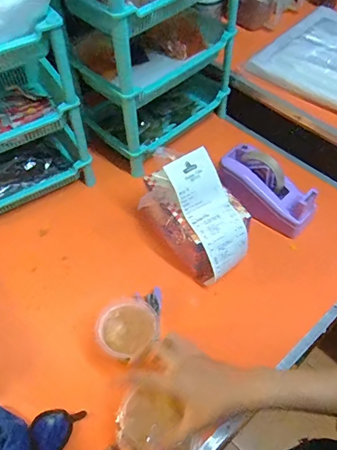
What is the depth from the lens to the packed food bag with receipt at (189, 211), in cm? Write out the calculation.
Opposite edges: (159, 152), (244, 257)
Real size across the view ≈ 23.2 cm
Size in the image = √((244 - 159)² + (257 - 152)²) = 135 px
Focal length ≈ 390 px
Depth = focal length × real size / size in the image = 390 × 23.2 / 135 = 67.0 cm
